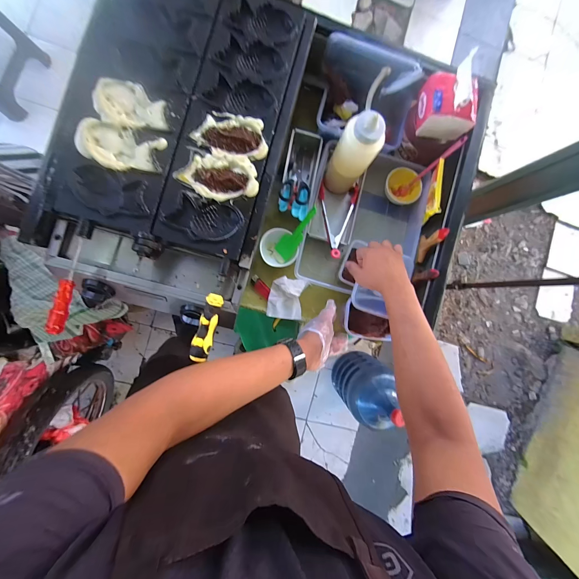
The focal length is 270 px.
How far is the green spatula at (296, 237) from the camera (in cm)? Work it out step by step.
Edges: (316, 207), (278, 255)
True size across the line of sight: about 14.7 cm
Apparent size = sqrt((316 - 278)^2 + (255 - 207)^2) = 61 px
Distance from the camera = focal length * true size / apparent size = 270 * 14.7 / 61 = 65.1 cm
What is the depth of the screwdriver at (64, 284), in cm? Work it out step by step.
Edges: (83, 238), (52, 334)
True size across the line of sight: about 17.1 cm
Apparent size = sqrt((83 - 52)^2 + (334 - 238)^2) = 101 px
Distance from the camera = focal length * true size / apparent size = 270 * 17.1 / 101 = 45.7 cm
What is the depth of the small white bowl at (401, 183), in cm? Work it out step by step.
Edges: (403, 167), (403, 205)
True size across the line of sight: about 10.0 cm
Apparent size = 205 - 167 = 38 px
Distance from the camera = focal length * true size / apparent size = 270 * 10.0 / 38 = 71.1 cm
